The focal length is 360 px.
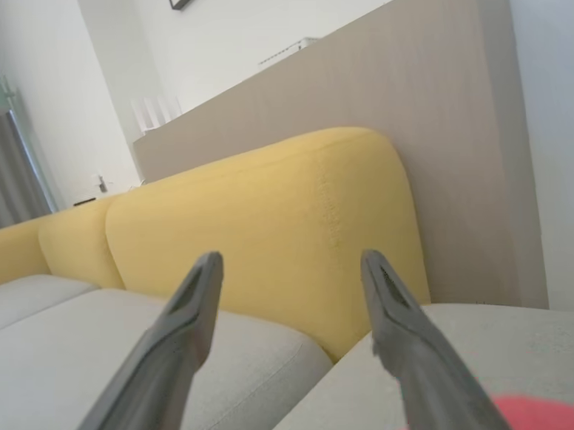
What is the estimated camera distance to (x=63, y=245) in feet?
5.904

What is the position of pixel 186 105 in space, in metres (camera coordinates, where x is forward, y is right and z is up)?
(1.753, -0.481, 0.523)

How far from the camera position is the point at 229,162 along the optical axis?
85.3cm

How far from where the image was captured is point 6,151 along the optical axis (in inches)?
113.36

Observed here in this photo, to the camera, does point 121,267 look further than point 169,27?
No

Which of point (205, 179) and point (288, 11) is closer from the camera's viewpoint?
point (205, 179)

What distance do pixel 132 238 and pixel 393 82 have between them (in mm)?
931

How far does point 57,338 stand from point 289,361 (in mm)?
644

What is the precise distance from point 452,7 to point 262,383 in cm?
74.3

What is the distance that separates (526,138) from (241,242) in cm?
69.8

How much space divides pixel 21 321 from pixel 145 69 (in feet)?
4.082

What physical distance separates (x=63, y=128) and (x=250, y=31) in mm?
1505

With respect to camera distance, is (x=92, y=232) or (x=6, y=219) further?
(x=6, y=219)

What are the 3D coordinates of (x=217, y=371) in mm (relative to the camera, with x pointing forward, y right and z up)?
(566, -112, -251)

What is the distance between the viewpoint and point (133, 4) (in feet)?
5.798

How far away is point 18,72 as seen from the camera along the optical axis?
2.476 meters

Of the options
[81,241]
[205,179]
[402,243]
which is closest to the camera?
[402,243]

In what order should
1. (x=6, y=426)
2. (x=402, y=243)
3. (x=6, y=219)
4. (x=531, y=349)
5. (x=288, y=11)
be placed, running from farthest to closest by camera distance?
(x=6, y=219)
(x=288, y=11)
(x=402, y=243)
(x=6, y=426)
(x=531, y=349)

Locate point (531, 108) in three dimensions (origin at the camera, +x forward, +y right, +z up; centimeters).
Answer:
(83.2, 56.6, 24.8)

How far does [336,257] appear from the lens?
63.7cm

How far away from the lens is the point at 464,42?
0.677 metres

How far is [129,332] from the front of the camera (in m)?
0.801

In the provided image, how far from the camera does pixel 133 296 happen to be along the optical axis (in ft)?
3.639
